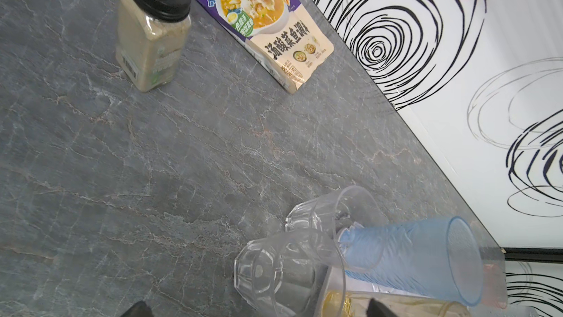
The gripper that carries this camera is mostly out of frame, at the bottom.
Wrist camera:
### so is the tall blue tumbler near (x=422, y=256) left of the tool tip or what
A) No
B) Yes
A) No

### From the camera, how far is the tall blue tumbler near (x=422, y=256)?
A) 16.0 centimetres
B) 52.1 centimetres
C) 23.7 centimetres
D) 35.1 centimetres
C) 23.7 centimetres

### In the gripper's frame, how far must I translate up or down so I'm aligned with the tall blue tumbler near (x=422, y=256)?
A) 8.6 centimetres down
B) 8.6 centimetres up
A) 8.6 centimetres down

